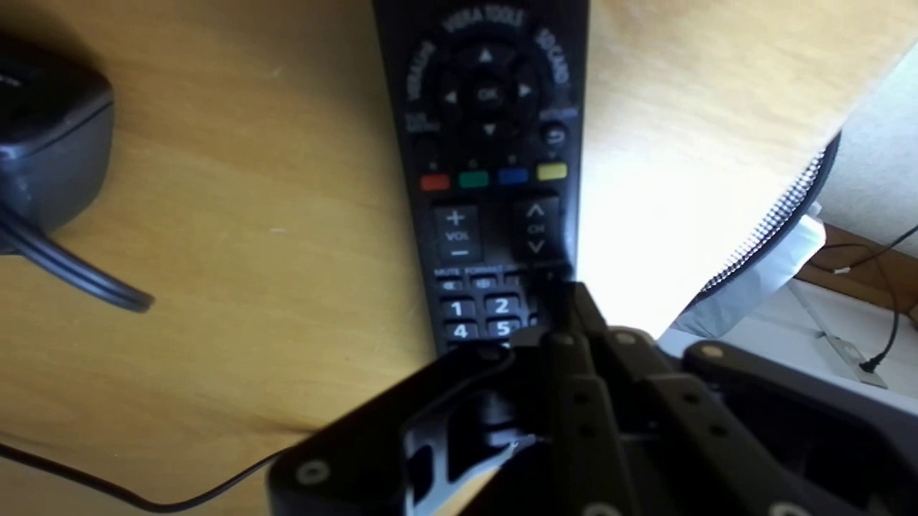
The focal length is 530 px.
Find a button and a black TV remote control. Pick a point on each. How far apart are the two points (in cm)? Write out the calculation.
Button: pixel (457, 217), depth ≈ 15.6 cm
Black TV remote control: pixel (485, 58), depth ≈ 12.8 cm
Difference in the image plane ≈ 3.7 cm
Depth difference = 15.6 − 12.8 = 2.8 cm
Distance = √(difference in the image plane² + depth difference²) = √(3.7² + 2.8²) = 4.6 cm
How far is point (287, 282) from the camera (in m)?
0.192
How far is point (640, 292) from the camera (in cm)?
19.7
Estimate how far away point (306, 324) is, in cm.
20.5
